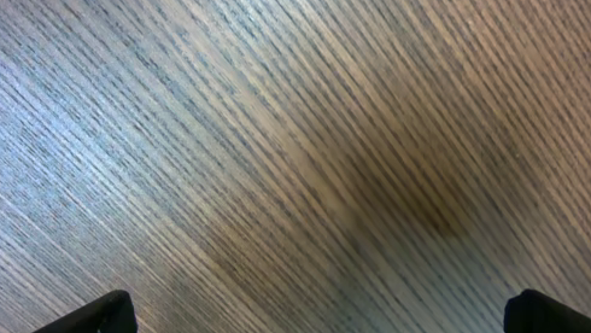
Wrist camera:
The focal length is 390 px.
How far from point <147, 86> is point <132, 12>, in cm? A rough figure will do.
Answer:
2 centimeters
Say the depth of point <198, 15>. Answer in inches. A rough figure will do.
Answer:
4 inches
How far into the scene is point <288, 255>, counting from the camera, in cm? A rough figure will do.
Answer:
12 centimeters
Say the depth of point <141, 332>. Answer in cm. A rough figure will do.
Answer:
13 centimeters
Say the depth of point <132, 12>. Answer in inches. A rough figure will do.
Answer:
4 inches
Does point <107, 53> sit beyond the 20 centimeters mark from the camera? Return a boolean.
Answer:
false
